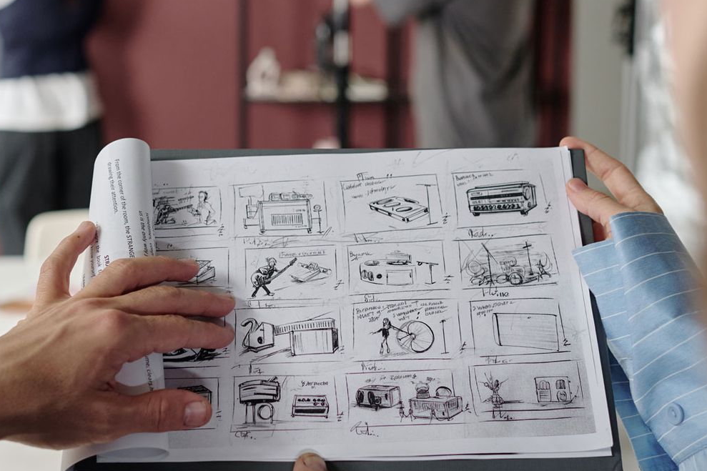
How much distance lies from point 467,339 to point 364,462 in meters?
0.14

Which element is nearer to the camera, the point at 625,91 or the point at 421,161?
the point at 421,161

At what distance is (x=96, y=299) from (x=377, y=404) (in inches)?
10.0

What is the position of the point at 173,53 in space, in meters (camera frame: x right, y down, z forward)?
(-0.73, -0.74, 3.85)

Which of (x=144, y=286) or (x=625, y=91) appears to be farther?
(x=625, y=91)

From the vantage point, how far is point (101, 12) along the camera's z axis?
3.50m

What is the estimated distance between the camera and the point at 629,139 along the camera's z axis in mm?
3317

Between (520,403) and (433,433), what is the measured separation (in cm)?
8

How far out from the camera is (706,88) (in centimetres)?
39

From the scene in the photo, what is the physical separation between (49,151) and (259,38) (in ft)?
3.29

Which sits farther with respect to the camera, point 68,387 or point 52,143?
point 52,143

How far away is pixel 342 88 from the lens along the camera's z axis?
10.4ft

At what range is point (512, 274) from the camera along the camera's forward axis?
869 millimetres

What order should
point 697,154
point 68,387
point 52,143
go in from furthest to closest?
point 52,143
point 68,387
point 697,154

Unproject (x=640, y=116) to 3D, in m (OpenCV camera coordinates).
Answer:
(0.93, -0.39, 3.17)

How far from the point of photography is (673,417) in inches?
32.3

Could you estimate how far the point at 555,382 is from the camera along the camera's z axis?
2.75 ft

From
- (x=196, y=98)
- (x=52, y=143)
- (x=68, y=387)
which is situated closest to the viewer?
(x=68, y=387)

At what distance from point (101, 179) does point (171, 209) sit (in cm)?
7

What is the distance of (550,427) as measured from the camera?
819 mm

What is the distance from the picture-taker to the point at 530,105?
3098 mm

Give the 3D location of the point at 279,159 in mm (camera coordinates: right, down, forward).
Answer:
(-69, -71, 889)

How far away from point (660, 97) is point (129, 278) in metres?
2.46
